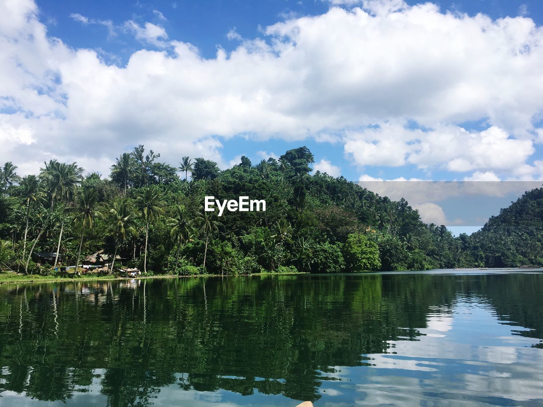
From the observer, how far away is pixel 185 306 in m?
30.0

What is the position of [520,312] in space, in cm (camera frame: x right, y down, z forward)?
(1653, 726, 2609)

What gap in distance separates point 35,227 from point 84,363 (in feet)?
226

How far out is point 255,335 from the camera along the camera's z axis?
1856 centimetres

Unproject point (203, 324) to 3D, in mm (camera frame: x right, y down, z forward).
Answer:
(-3796, 6770, 22031)

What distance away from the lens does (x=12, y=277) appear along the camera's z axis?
58781mm

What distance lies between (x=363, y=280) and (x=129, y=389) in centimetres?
5593

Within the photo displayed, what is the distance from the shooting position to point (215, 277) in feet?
250

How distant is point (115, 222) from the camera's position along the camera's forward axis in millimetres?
66500

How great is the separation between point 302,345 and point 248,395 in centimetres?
591

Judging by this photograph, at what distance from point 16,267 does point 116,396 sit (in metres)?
65.4

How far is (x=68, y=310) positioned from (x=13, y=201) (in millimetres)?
63215

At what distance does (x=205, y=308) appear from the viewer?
2900 cm

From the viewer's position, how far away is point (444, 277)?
7050 cm

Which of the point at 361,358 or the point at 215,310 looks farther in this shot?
the point at 215,310

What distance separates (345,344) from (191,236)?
6592 cm

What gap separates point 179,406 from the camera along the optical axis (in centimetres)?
1045

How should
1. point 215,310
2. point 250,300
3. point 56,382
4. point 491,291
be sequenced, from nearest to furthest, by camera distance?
point 56,382, point 215,310, point 250,300, point 491,291

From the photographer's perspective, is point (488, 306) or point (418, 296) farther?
point (418, 296)

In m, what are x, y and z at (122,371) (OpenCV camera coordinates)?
(-5.06, 5.71, 13.37)

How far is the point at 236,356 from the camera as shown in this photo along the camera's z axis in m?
15.0

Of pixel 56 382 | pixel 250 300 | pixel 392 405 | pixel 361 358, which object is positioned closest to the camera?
pixel 392 405

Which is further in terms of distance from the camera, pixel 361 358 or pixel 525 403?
pixel 361 358
